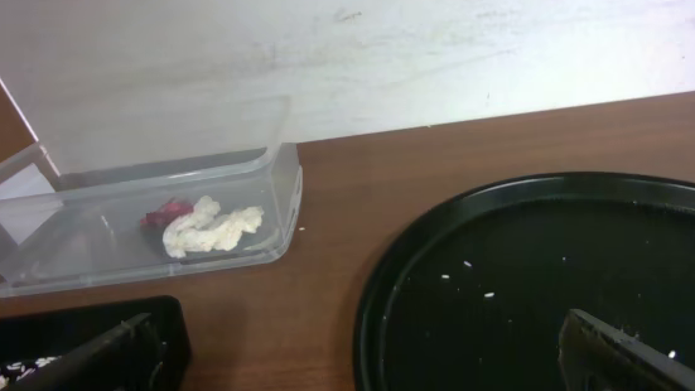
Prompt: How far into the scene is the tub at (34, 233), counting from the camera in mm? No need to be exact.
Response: 388

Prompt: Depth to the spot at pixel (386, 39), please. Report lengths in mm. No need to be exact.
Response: 545

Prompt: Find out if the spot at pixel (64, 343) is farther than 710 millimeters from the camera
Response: No.

